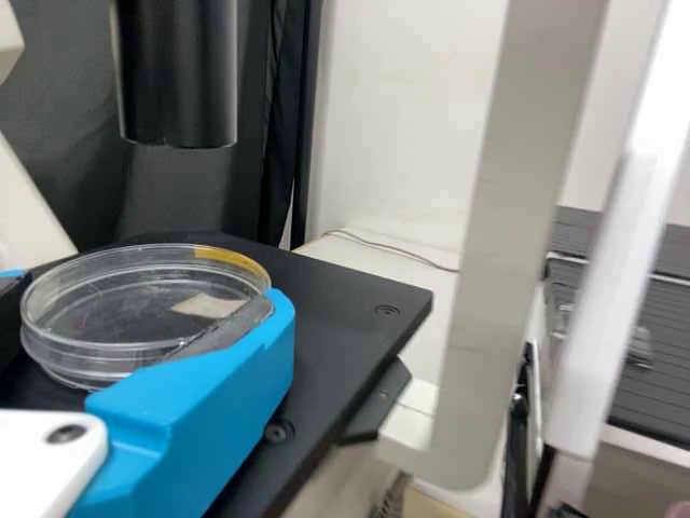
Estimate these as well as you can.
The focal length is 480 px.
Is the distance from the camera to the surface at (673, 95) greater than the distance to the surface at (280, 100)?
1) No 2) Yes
1) No
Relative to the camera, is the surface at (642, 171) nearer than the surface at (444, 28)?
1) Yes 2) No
1) Yes
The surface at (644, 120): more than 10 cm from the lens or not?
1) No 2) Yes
2) Yes
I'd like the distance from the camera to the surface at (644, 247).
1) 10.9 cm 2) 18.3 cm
2) 18.3 cm
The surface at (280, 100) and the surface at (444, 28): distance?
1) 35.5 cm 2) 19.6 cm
1) 35.5 cm
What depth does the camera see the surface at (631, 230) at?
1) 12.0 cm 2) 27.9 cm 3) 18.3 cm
3) 18.3 cm
